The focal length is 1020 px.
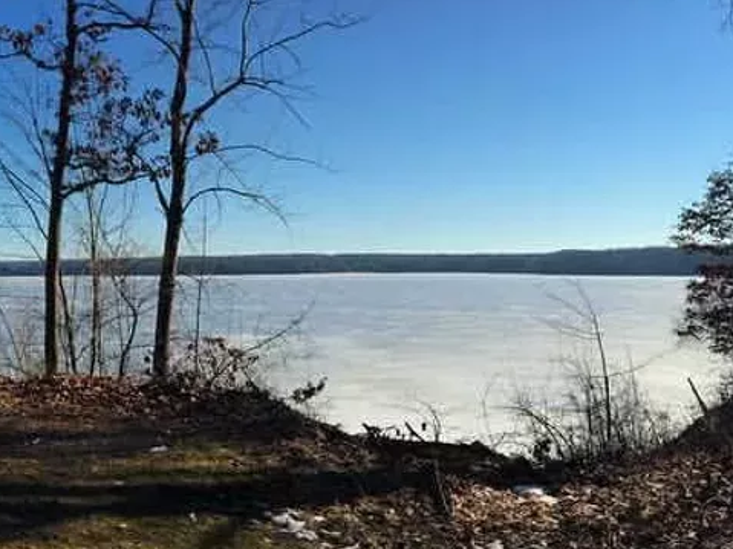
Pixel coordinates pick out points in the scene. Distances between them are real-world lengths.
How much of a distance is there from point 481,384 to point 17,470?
1530 cm

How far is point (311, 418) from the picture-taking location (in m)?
11.2

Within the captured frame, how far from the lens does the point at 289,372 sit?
80.7 feet

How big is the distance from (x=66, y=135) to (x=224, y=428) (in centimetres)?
796

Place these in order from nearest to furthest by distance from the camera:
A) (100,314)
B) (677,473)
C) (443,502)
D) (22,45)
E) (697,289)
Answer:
(443,502)
(677,473)
(22,45)
(100,314)
(697,289)

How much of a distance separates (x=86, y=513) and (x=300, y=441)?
3.09m

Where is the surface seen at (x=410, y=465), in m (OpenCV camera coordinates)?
(0.42, 1.78, 9.46)

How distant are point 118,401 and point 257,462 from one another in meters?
2.56

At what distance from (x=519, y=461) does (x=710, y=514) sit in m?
2.28

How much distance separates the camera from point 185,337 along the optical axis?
1869 centimetres

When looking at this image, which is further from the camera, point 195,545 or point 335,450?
point 335,450

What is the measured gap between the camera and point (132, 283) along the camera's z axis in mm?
21563

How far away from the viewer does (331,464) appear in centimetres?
915

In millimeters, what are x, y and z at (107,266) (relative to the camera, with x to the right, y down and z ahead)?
(-5263, -138, 21299)

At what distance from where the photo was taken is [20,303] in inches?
938

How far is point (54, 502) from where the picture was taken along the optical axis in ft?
23.1

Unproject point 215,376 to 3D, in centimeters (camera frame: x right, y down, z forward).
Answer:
(-213, 147, 1466)

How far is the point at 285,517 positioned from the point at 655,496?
3.79 metres

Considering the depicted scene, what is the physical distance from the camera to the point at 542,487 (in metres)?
9.72

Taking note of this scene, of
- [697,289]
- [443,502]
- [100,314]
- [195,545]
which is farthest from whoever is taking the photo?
[697,289]

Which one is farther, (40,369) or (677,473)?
(40,369)

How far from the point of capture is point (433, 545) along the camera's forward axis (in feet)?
24.8

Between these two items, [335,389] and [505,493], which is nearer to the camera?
[505,493]
